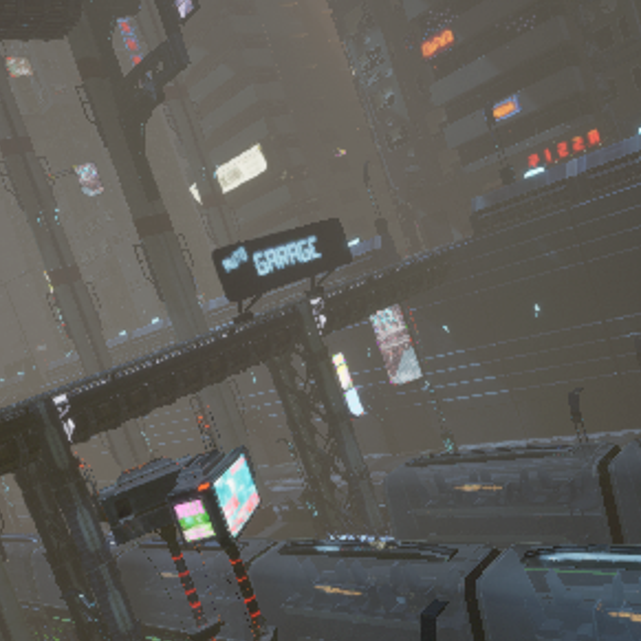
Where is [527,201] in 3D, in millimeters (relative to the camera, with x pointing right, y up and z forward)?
(10606, 6030, 39049)

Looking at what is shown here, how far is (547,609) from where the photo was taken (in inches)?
686

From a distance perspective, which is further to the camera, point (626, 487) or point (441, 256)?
point (441, 256)

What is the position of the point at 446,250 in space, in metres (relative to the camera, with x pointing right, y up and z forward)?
(6.88, 3.80, 41.51)

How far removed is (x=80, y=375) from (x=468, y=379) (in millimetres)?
43952

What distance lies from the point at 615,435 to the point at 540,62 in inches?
916

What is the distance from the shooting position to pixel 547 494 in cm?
2427

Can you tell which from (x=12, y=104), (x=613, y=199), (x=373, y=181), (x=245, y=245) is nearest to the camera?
(x=245, y=245)

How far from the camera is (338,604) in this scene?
2018cm

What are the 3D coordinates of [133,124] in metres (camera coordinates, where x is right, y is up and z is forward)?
(-10.33, 10.49, 38.33)

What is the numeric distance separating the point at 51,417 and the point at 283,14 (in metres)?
56.5

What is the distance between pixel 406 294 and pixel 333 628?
65.6 ft

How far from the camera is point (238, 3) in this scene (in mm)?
64489

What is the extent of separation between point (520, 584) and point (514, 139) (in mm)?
36387

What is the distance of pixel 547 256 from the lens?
38.7 m

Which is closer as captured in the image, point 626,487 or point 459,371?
point 626,487

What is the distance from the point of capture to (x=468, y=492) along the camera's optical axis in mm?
24662

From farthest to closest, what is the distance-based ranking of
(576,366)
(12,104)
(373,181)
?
(373,181), (12,104), (576,366)

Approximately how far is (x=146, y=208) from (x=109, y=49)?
28.5 feet

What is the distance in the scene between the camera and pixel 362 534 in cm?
3310

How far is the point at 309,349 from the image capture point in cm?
3233

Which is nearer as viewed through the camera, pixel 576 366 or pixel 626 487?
pixel 626 487

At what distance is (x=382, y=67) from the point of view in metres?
54.3
